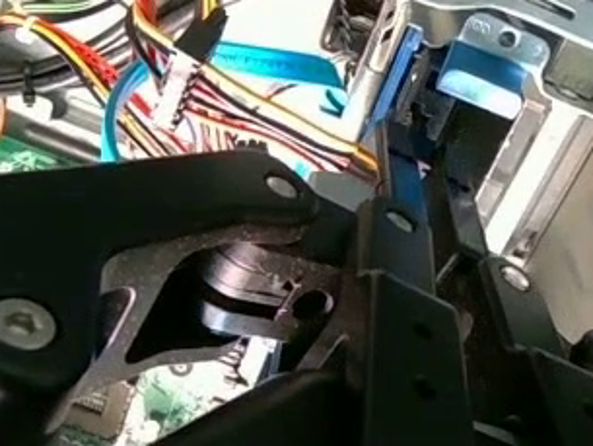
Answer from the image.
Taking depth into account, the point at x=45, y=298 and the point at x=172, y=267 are 2.3 cm apart.
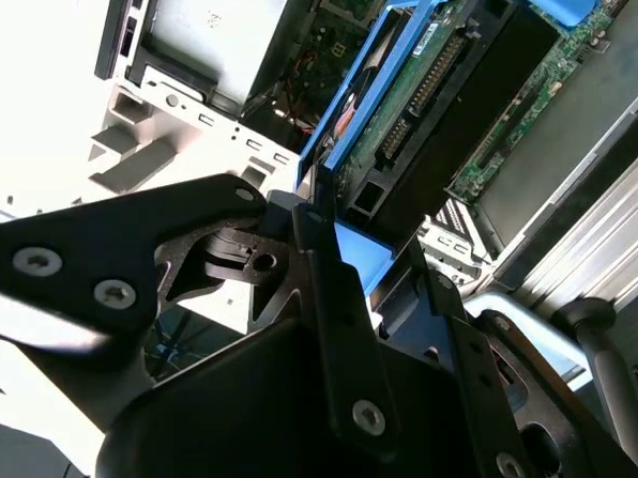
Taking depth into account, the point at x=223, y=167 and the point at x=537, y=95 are 34.5 cm apart.
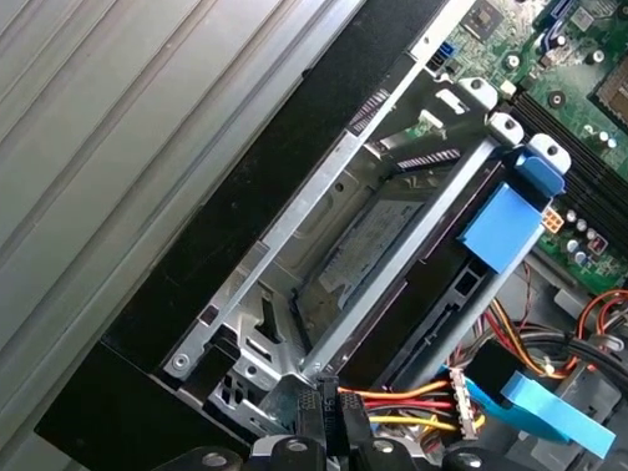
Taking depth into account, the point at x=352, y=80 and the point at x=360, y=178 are 17.7 cm apart.
